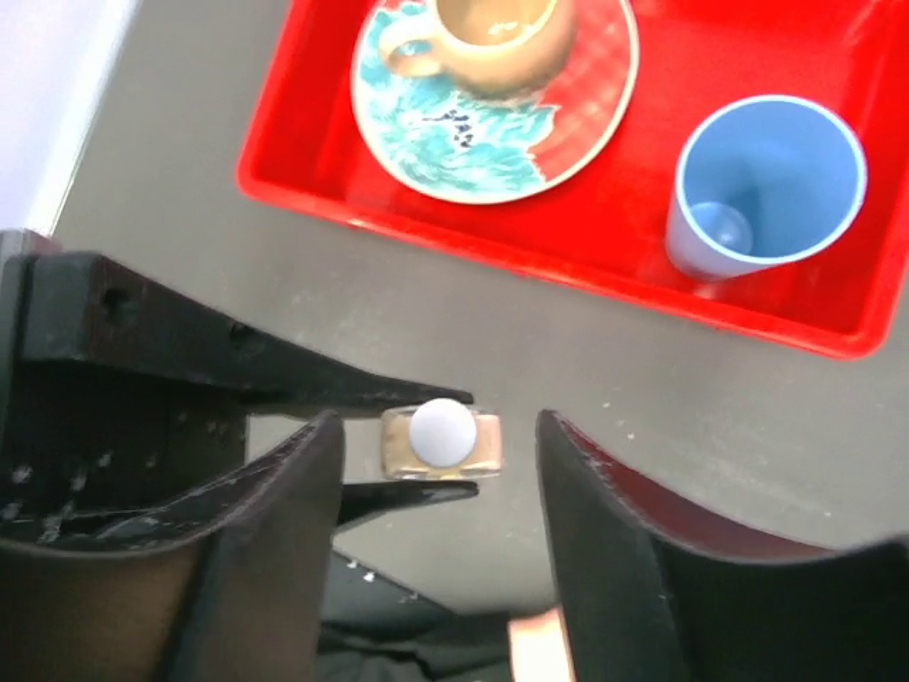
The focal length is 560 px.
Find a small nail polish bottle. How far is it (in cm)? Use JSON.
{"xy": [441, 439], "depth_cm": 15.0}
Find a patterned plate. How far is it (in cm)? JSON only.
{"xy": [462, 149], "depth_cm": 43.6}
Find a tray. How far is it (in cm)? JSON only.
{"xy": [588, 235], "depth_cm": 42.5}
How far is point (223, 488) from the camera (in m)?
0.091
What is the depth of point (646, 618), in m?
0.068
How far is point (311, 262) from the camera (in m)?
0.477
